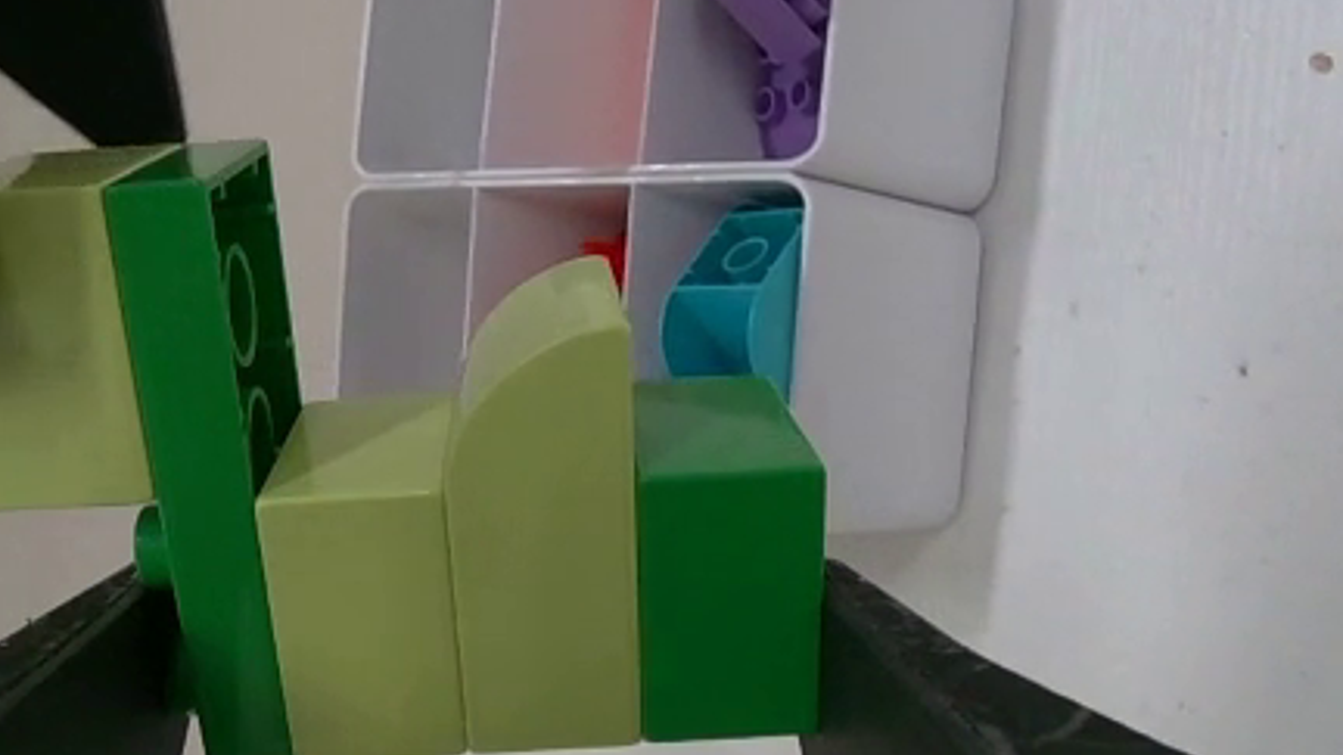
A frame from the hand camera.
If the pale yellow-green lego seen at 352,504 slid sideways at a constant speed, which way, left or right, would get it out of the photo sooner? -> Left
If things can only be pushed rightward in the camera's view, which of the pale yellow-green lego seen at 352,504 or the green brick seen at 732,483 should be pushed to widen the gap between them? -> The green brick
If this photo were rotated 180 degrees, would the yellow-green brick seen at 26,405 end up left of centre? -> No
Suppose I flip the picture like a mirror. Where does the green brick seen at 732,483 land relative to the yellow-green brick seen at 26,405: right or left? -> Left
